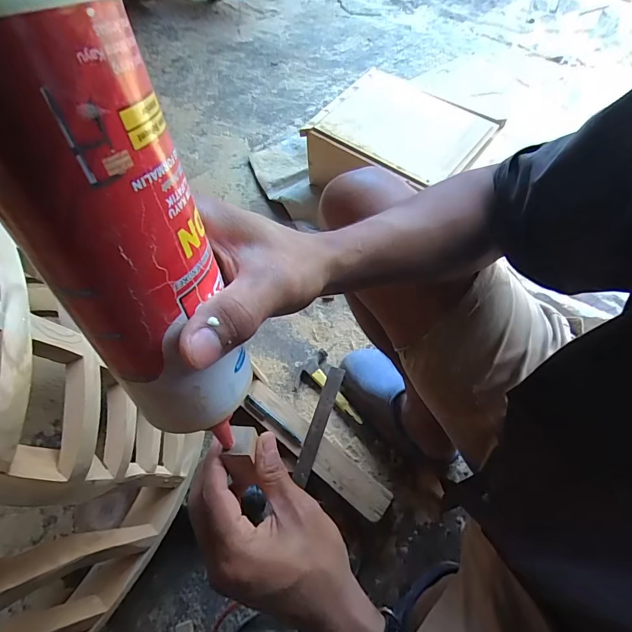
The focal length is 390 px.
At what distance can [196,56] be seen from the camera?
4.464ft

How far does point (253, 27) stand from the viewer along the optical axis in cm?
146.4

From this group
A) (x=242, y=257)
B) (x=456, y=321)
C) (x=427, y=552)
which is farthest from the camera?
(x=427, y=552)

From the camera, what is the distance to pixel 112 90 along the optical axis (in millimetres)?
115

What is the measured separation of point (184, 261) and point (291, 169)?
973mm

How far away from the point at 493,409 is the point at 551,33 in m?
1.69

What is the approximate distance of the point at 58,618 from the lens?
410mm

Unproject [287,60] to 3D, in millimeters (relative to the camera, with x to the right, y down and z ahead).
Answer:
(-97, -868, 1328)

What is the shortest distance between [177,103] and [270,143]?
0.36m

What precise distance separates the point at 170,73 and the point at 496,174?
135.5 centimetres

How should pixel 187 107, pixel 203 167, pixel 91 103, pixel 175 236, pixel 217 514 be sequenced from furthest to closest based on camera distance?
pixel 187 107, pixel 203 167, pixel 217 514, pixel 175 236, pixel 91 103

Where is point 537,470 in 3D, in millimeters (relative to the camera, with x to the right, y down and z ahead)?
(212, 149, 373)

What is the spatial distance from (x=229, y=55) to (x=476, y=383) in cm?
143.4

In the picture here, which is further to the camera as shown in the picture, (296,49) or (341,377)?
(296,49)

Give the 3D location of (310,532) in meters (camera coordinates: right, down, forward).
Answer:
(-0.004, 0.143, 0.256)

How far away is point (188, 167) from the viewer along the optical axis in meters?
1.08

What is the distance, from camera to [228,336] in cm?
16.7

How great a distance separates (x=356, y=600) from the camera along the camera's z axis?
0.25 metres

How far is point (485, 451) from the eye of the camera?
1.529 ft

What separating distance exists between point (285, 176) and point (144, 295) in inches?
37.47

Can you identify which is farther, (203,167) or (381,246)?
(203,167)

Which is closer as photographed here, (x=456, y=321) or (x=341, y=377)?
(x=456, y=321)

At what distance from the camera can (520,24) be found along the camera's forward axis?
1531 millimetres
